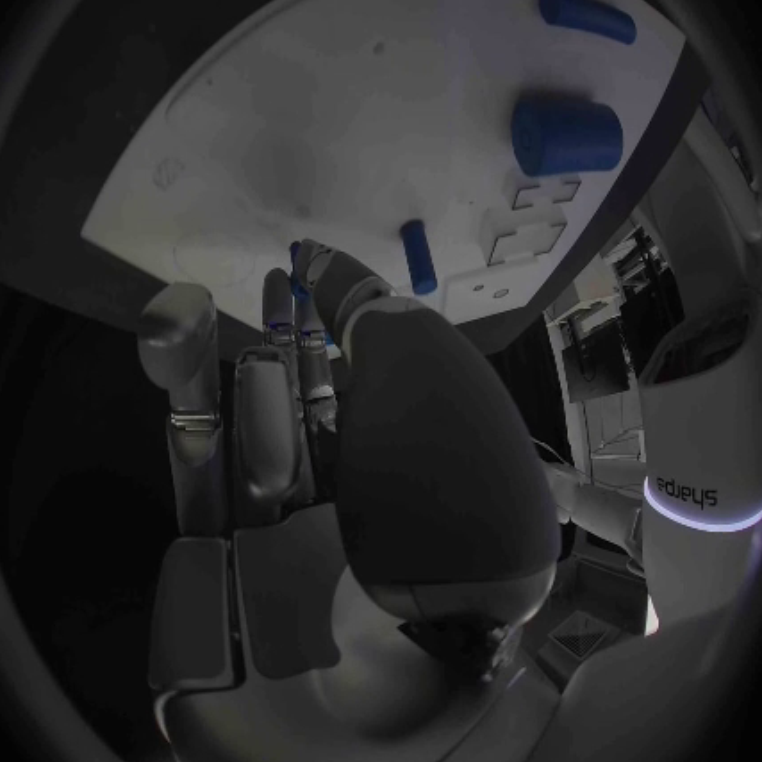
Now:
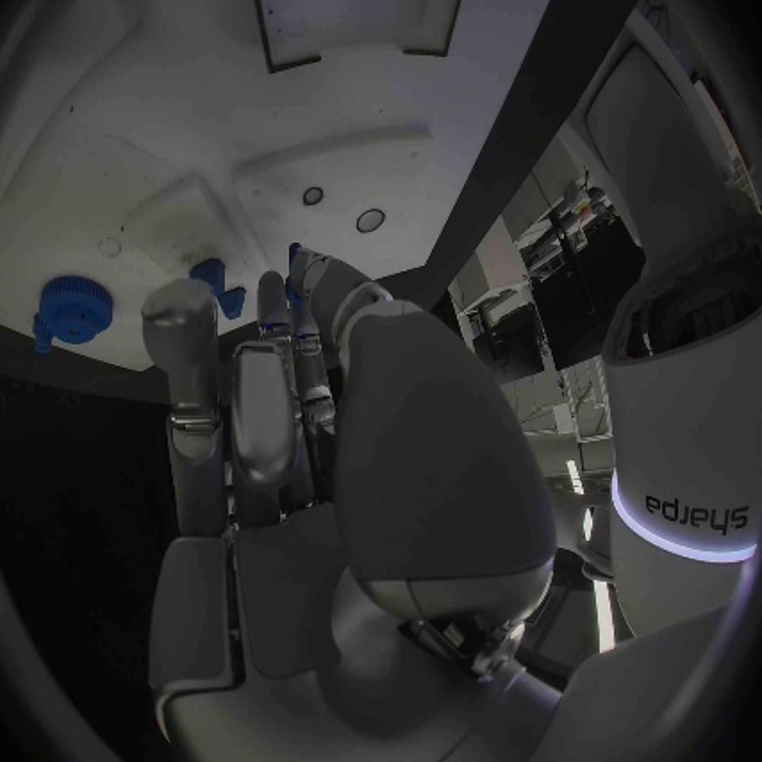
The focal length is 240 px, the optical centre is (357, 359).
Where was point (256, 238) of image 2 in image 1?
[444, 300]
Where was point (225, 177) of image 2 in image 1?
[443, 279]
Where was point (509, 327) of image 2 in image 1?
[598, 340]
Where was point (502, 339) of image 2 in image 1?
[590, 353]
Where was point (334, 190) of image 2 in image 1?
[488, 283]
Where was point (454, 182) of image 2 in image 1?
[547, 268]
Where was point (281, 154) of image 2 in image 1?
[470, 271]
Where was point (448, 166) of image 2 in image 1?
[545, 264]
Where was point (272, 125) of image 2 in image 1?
[470, 262]
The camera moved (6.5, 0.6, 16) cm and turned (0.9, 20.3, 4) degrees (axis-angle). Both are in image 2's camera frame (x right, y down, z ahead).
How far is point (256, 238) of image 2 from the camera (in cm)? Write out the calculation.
Match in image 1: (444, 300)
Lens distortion: too large to triangulate
Depth: about 14.2 cm
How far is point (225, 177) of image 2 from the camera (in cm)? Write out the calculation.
Match in image 1: (443, 279)
Lens distortion: too large to triangulate
Depth: about 9.8 cm
